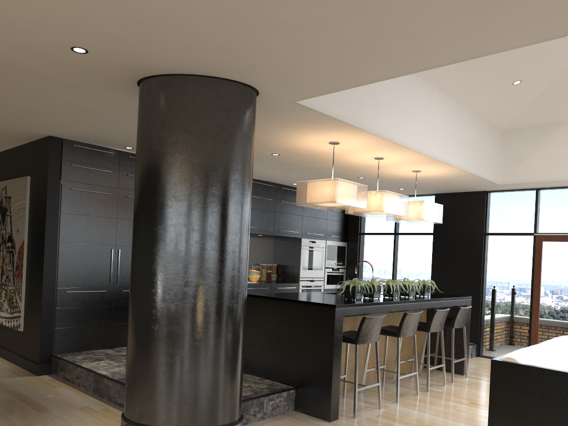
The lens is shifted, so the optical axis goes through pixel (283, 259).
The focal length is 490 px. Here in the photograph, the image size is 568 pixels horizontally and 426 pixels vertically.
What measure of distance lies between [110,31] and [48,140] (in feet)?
10.5

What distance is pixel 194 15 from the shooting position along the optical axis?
261cm

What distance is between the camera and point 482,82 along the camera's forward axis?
582 cm

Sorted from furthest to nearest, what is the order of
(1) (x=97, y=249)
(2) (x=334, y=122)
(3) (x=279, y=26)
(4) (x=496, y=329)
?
(4) (x=496, y=329) → (1) (x=97, y=249) → (2) (x=334, y=122) → (3) (x=279, y=26)

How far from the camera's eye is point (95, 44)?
9.97ft

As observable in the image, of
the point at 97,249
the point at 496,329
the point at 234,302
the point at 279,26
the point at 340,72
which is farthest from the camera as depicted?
the point at 496,329

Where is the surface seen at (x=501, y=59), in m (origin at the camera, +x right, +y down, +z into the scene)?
(2.38, -2.19, 5.36)

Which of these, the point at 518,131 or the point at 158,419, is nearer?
the point at 158,419

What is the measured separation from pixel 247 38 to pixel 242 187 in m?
1.08

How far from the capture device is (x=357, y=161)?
6167 millimetres

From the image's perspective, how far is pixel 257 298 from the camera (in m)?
5.14

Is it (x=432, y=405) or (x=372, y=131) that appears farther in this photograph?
(x=432, y=405)

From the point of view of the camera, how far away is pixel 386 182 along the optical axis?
25.3 ft

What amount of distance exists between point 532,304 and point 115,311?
6.11m

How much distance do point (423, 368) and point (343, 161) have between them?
3155 mm

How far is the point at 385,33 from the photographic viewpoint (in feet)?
8.88

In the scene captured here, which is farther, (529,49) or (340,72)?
(529,49)

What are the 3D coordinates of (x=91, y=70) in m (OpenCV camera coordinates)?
(-1.37, -1.35, 3.49)

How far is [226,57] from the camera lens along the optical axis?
124 inches

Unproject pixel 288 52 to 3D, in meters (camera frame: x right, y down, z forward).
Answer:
(0.03, -1.28, 3.02)

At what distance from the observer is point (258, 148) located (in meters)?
5.74

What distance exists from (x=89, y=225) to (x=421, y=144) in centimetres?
403

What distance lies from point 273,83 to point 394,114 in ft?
6.42
